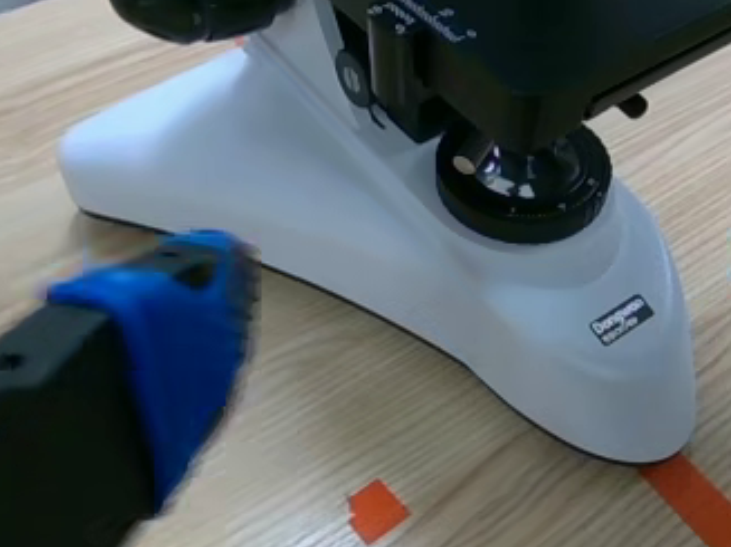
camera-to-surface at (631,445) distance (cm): 31.3
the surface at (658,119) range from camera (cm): 46.1
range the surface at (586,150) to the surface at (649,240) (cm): 4.2
